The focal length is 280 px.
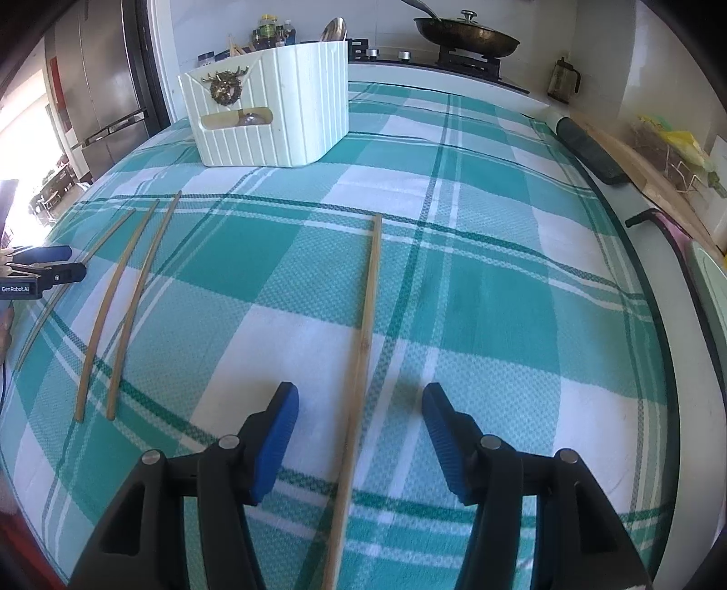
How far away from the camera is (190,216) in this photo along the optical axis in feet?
0.662

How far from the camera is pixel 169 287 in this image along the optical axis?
15.7cm

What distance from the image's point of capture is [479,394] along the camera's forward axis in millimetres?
121

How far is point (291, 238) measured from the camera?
18.0cm

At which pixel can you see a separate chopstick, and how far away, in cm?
[365,344], 13.7 cm

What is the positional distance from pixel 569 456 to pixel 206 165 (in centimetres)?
38.0

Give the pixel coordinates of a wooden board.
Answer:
[654,181]

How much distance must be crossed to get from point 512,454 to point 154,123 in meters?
1.140

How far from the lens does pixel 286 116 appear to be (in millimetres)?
192

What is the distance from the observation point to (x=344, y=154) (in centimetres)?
25.2

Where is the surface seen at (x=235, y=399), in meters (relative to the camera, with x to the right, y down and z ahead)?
(-0.059, 0.041, 0.120)

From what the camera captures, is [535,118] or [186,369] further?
[535,118]

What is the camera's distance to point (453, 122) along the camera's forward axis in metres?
0.334

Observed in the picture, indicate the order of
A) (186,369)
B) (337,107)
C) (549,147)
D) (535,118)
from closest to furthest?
(186,369) < (337,107) < (549,147) < (535,118)

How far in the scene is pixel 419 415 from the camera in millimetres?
117

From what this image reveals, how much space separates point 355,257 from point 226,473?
138mm

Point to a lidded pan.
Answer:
(468, 33)

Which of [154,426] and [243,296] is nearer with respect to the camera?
[154,426]

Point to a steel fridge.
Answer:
[91, 99]

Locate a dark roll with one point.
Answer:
(590,149)

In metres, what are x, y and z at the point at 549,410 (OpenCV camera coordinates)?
(0.098, 0.049, 0.113)

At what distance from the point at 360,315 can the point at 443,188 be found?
5.89 inches
